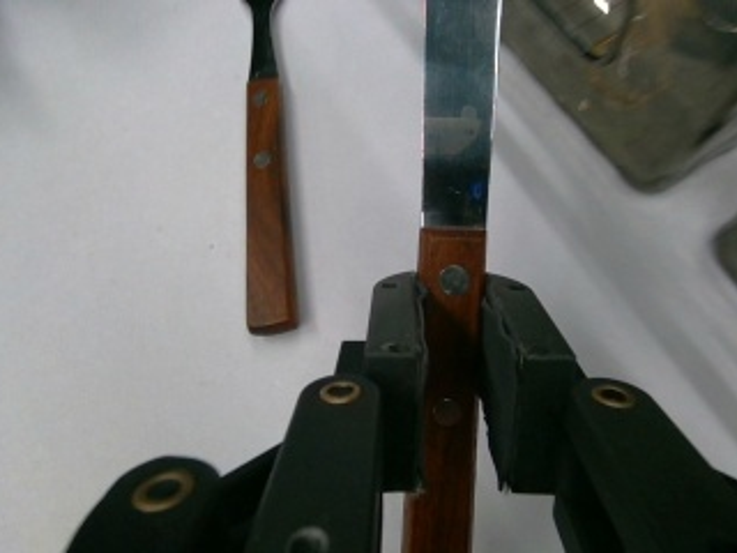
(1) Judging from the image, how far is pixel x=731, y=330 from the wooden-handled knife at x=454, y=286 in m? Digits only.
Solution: 0.11
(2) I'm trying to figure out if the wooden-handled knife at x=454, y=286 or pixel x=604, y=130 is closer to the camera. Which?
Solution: wooden-handled knife at x=454, y=286
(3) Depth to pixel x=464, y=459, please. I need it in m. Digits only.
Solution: 0.09
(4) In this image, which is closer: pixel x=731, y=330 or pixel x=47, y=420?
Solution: pixel x=731, y=330
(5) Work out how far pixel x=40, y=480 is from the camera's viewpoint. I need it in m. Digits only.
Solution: 0.16
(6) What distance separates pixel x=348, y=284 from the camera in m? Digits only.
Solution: 0.17
